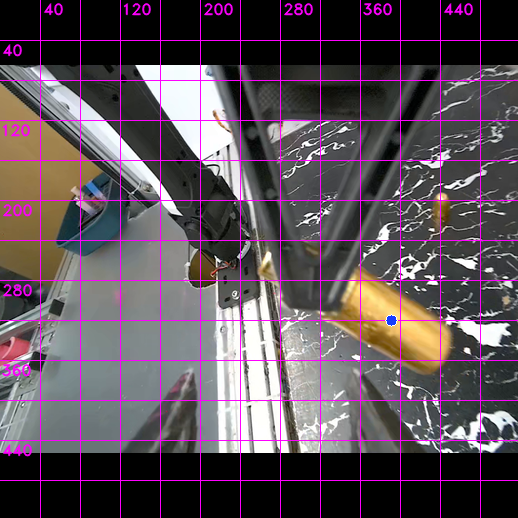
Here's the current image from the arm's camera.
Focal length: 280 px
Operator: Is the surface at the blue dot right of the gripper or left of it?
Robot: right
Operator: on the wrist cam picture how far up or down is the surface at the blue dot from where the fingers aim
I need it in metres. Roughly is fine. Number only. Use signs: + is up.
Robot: 0.03
